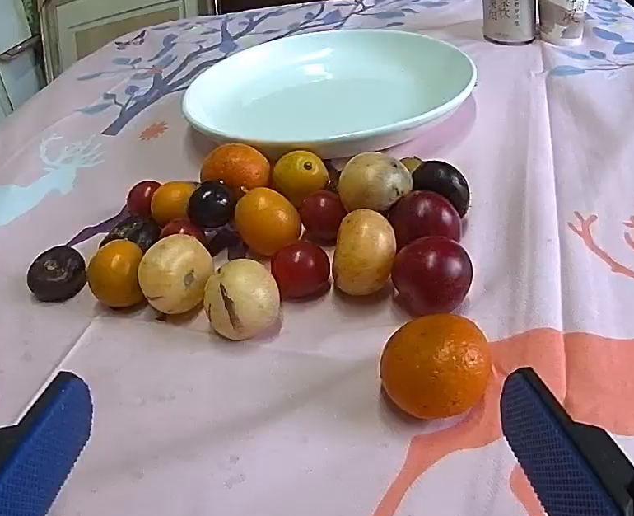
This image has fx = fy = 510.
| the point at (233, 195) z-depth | 29.7cm |
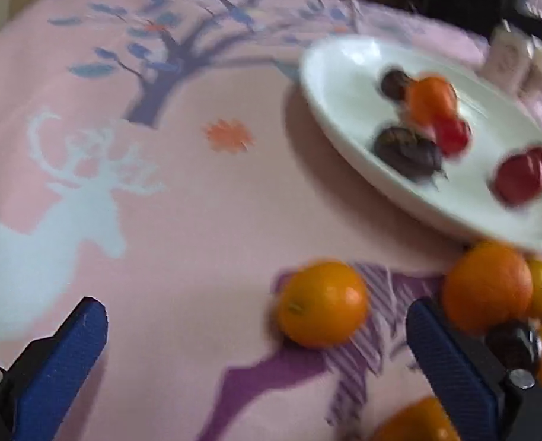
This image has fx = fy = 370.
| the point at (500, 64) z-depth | 37.9cm |
